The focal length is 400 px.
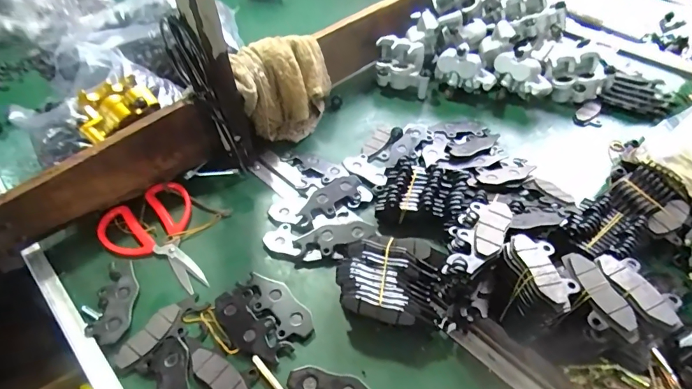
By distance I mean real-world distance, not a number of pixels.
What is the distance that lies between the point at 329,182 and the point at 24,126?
44.6 centimetres

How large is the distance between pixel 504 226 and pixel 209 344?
1.013 ft

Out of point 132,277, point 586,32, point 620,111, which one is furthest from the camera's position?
point 586,32

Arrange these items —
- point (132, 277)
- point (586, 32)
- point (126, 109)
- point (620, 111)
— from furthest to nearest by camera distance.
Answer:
point (586, 32) > point (620, 111) > point (126, 109) > point (132, 277)

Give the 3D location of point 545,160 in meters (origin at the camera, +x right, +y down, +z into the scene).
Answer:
(0.275, -0.047, 0.559)

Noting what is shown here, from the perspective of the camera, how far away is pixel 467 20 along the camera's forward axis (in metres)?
0.693

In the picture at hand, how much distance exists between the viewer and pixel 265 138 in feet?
1.868

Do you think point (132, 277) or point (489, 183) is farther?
point (489, 183)

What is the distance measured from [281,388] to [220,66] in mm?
345

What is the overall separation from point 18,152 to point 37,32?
0.355 meters

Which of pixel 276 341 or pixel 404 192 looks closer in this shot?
pixel 276 341

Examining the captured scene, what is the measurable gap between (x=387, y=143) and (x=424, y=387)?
331 mm

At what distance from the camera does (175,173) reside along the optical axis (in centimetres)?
54.4

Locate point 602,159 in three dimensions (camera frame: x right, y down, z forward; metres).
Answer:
(0.357, -0.049, 0.562)

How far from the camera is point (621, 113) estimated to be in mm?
619

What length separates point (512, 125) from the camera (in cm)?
61.9

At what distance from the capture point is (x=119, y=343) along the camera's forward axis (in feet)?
1.314

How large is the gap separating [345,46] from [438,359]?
48.5cm

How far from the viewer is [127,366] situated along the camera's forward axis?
0.384 meters

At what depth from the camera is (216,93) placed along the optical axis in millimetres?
490

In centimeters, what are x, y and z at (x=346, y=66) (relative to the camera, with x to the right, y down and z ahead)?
(0.2, -22.0, 69.6)

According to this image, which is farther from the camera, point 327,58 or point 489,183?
point 327,58

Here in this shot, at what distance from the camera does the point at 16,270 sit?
122.0 cm
